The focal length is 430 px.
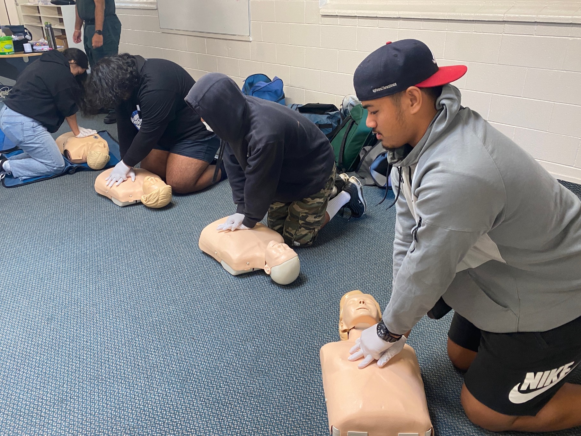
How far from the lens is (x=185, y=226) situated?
2.44m

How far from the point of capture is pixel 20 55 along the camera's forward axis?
4.60 m

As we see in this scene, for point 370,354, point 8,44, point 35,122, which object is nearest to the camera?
point 370,354

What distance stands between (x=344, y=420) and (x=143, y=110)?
203 centimetres

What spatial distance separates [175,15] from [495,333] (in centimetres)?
414

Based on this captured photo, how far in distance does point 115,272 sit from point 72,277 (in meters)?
0.19

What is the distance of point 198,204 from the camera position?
2695 mm

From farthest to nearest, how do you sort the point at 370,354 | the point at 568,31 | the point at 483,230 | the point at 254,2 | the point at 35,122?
the point at 254,2 → the point at 35,122 → the point at 568,31 → the point at 370,354 → the point at 483,230

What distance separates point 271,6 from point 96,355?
9.62 ft

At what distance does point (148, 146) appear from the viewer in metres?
2.57

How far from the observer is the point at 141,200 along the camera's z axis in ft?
8.53

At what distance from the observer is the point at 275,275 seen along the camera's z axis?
6.20ft

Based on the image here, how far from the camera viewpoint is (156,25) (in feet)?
14.7

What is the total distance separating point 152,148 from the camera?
263 centimetres

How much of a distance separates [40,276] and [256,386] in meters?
1.23

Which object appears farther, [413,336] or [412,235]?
[413,336]

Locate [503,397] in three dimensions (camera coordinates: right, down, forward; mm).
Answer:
(580, 490, 1185)

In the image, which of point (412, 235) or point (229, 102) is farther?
point (229, 102)

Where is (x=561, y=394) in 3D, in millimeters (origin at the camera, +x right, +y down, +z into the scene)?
(776, 505, 1242)

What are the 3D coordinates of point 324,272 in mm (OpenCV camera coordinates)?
(158, 256, 2031)

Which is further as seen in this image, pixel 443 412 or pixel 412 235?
pixel 443 412

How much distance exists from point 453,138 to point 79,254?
192cm

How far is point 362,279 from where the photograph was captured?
1975mm
